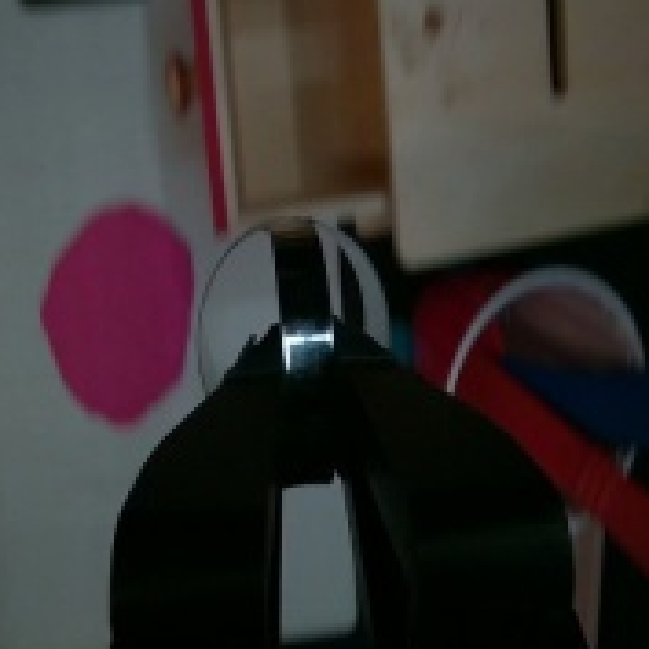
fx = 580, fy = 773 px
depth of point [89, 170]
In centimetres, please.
About 32.3 centimetres.
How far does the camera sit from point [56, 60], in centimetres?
It's roughly 31.0 centimetres from the lens.
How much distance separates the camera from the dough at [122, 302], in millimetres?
It's roughly 338 millimetres from the lens.
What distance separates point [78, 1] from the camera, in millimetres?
Approximately 307 millimetres.
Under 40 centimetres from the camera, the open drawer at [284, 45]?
yes
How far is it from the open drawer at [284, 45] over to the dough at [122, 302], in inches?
Looks like 5.9 inches.
